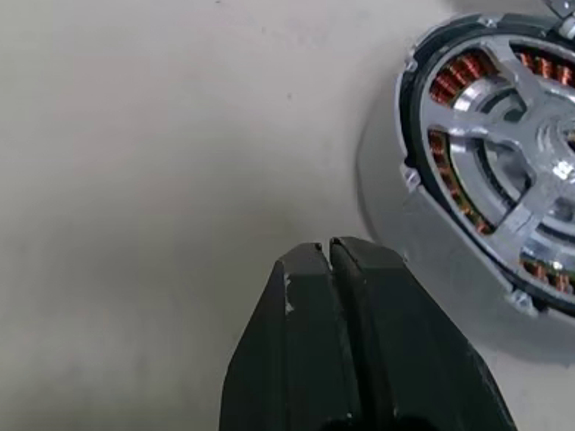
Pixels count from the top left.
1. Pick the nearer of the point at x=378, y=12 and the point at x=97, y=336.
The point at x=97, y=336.
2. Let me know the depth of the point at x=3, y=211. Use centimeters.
~12.4 cm.
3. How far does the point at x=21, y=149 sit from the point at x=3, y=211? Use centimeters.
~1.6 cm.
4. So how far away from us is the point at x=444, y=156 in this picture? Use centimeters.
~14.2 cm.
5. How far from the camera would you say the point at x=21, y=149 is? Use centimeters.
~13.1 cm.
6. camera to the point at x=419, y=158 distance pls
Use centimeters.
~14.0 cm.
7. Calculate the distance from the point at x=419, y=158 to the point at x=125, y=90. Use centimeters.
~7.6 cm.
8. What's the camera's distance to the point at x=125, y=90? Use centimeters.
~14.7 cm.
